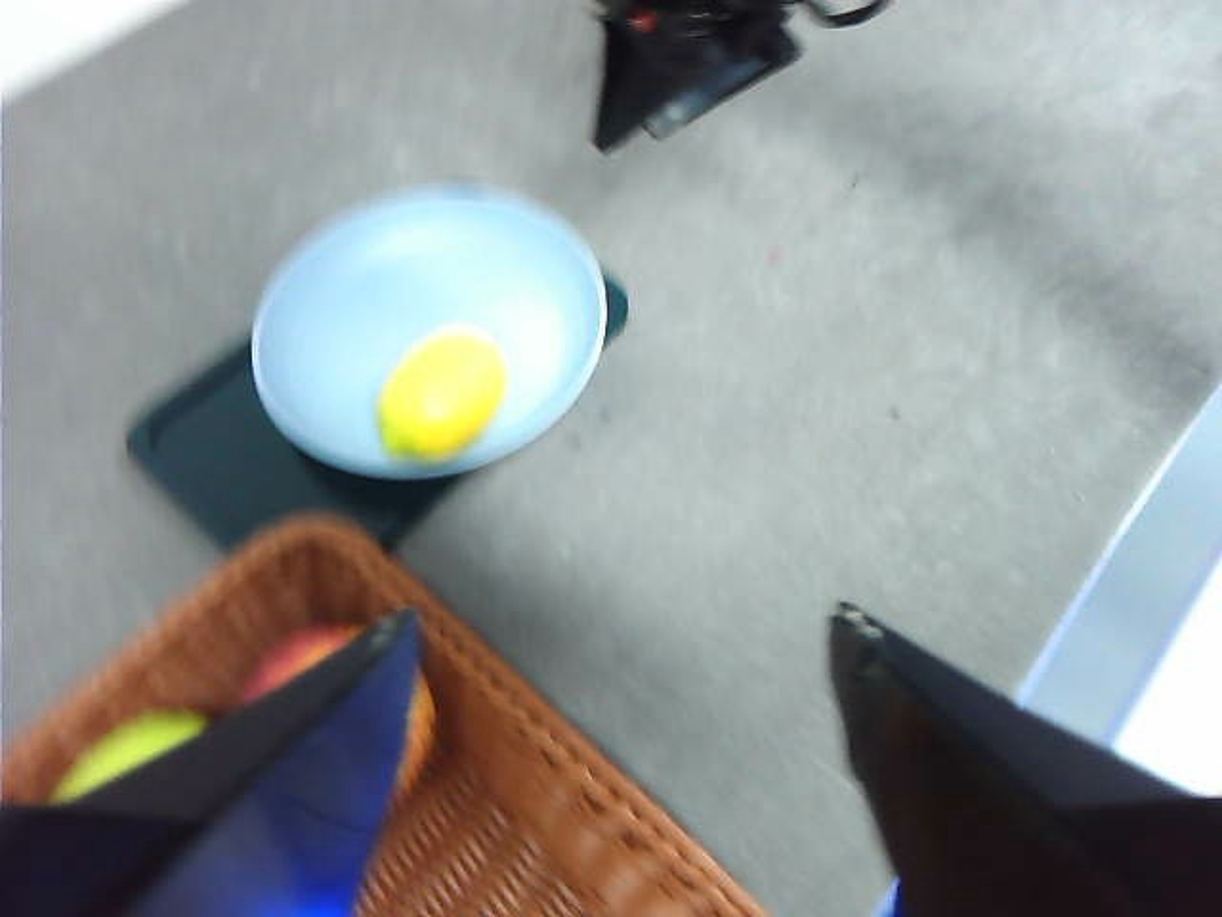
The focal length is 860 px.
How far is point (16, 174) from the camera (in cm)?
61.6
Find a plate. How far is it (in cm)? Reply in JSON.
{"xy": [344, 306], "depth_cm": 54.1}
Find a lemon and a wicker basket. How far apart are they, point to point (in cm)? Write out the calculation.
Lemon: at (442, 394), depth ≈ 45.6 cm
Wicker basket: at (478, 784), depth ≈ 38.8 cm
Gap in the image plane ≈ 18.2 cm
Depth gap = 45.6 - 38.8 = 6.8 cm
Straight-line distance = √(gap in the image plane² + depth gap²) = √(18.2² + 6.8²) = 19.4 cm
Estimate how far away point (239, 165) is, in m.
0.62
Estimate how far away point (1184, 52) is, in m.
0.66
